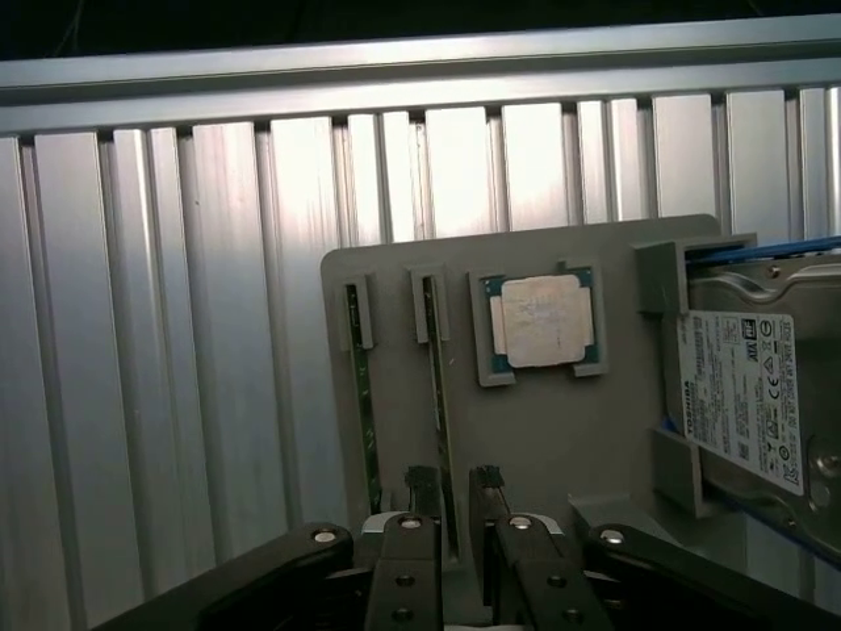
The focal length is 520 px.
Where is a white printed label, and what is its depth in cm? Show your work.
Location: (737, 355)
Edges: (734, 313), (744, 466)
Span in the image = sqrt((744 - 734)**2 + (466 - 313)**2) = 153 px
Actual span ~ 6.1 cm
Depth = focal length * actual span / span in the image = 520 * 6.1 / 153 = 20.7 cm
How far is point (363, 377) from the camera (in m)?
0.250
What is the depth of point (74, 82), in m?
0.261
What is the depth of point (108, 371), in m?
0.267
